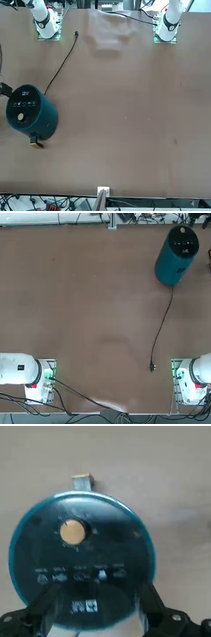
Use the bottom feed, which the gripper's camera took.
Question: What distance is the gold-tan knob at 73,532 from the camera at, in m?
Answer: 0.213

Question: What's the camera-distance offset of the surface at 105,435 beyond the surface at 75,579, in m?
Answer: 0.215

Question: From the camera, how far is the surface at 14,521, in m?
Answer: 0.507

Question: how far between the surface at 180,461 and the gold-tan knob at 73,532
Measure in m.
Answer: 0.395

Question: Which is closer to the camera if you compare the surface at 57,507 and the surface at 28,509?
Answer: surface at 57,507

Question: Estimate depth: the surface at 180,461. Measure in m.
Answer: 0.455

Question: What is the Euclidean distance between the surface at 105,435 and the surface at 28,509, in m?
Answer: 0.297

